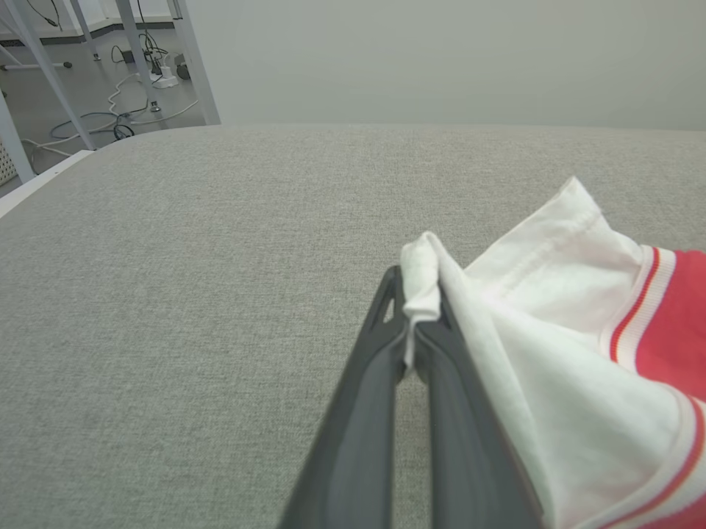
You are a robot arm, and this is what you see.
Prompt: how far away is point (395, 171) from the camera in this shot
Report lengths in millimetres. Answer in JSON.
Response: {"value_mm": 302}

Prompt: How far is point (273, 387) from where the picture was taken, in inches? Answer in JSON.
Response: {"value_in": 7.0}

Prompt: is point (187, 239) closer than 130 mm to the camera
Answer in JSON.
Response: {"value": false}

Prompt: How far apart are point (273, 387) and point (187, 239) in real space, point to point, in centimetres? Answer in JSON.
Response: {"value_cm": 13.7}

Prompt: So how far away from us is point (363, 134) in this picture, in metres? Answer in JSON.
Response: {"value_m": 0.373}

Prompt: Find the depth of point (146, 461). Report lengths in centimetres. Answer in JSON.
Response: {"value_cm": 16.3}

